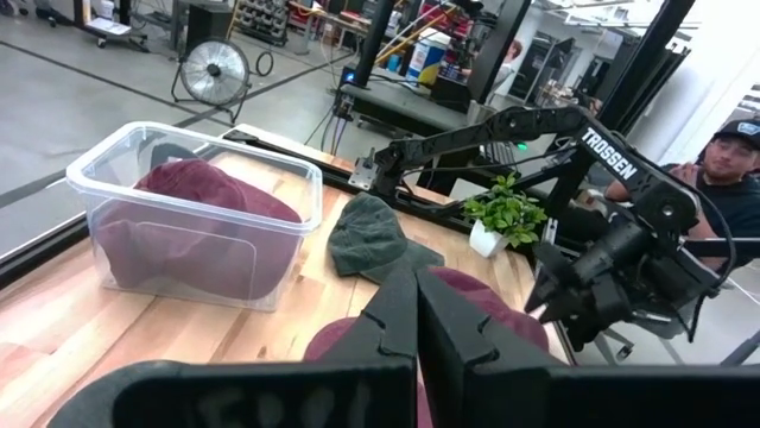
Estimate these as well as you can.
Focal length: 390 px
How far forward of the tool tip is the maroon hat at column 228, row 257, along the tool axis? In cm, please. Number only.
29.2

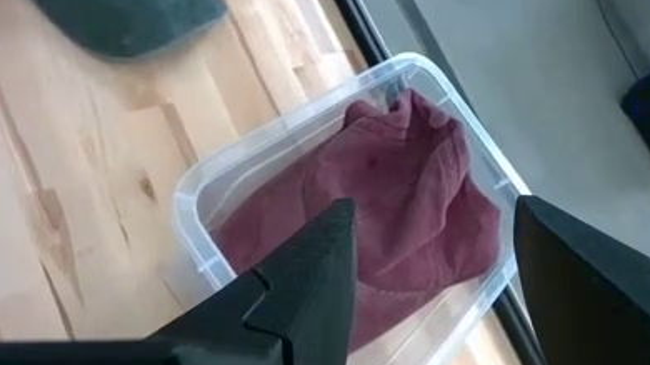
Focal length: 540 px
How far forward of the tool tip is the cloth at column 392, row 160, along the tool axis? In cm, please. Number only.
28.1

